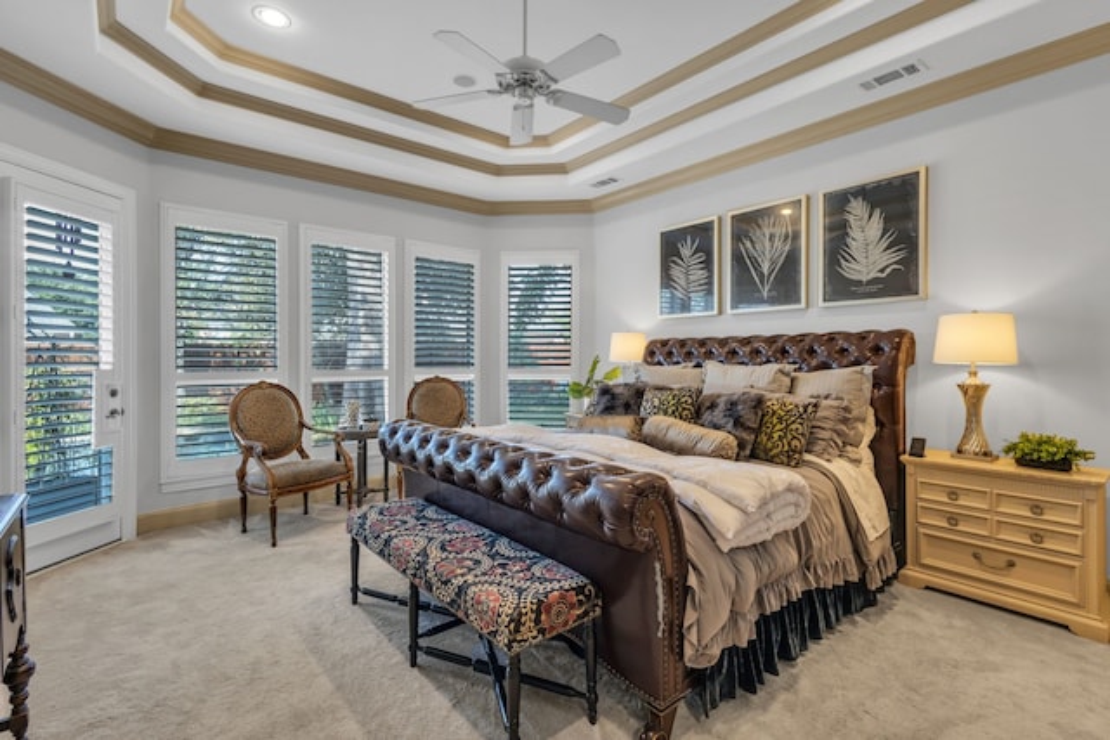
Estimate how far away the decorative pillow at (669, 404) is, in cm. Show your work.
Endpoints: (641, 400), (697, 405)
True size ≈ 37.2 cm
Apparent size = √((697 − 641)² + (405 − 400)²) = 56 px
Focal length ≈ 540 px
Distance = focal length × true size / apparent size = 540 × 37.2 / 56 = 358.7 cm
